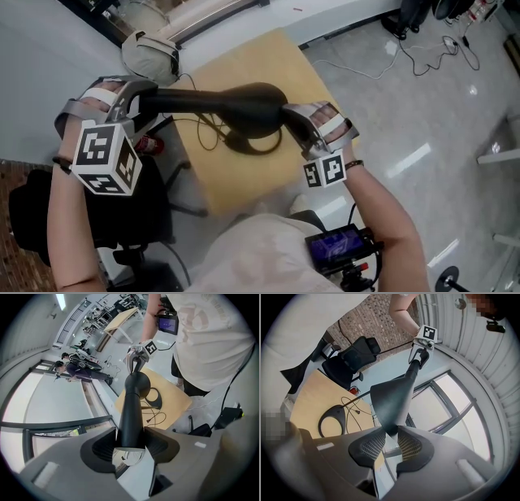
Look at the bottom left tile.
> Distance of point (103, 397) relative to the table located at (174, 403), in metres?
1.585 metres
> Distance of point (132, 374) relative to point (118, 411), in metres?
0.577 metres
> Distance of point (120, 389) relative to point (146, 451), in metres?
1.646 metres
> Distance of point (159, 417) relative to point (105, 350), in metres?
3.501 metres
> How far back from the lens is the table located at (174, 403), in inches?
17.2 inches
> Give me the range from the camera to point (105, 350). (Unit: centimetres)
249.4 centimetres
